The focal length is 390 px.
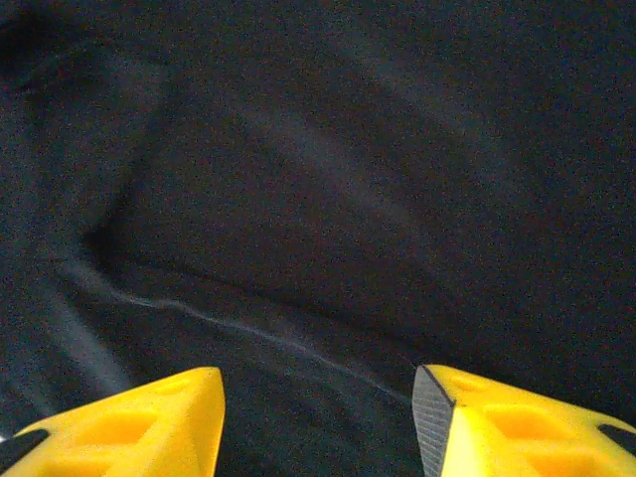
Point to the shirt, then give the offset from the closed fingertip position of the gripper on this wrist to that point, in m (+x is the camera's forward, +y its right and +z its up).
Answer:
(299, 199), offset (0.105, -0.008, 0.056)

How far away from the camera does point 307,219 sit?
196mm

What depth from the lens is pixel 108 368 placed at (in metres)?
0.220

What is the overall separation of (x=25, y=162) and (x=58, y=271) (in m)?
0.076

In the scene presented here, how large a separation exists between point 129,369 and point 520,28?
0.851ft

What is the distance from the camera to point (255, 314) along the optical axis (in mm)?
199

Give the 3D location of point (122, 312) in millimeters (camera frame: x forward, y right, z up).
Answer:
(222, -109, -41)

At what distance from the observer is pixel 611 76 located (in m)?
0.162

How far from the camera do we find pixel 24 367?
236 millimetres

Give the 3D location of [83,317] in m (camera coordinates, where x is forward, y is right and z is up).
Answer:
(0.228, -0.135, -0.046)

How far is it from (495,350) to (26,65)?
0.320m

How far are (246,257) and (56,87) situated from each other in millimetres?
169

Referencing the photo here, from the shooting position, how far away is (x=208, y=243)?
210 mm

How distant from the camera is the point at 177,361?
0.688ft

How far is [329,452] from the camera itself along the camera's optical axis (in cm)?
18.8

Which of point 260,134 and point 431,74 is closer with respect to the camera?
point 431,74

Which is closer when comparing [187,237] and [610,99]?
[610,99]

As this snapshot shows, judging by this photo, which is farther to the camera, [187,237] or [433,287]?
[187,237]
